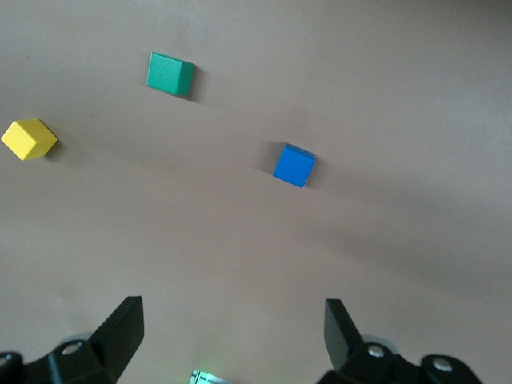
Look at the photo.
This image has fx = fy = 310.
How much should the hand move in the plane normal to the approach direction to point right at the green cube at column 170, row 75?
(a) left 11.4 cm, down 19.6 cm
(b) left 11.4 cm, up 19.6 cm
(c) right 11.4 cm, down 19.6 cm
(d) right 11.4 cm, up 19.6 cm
b
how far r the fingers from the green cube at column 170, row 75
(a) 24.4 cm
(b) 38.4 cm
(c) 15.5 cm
b
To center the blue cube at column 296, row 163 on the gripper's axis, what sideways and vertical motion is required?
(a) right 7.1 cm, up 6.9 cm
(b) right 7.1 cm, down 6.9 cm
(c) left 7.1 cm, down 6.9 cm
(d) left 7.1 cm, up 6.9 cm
a
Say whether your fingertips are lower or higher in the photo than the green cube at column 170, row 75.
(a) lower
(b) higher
a
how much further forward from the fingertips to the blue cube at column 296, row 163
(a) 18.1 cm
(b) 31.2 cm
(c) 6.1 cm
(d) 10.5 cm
b
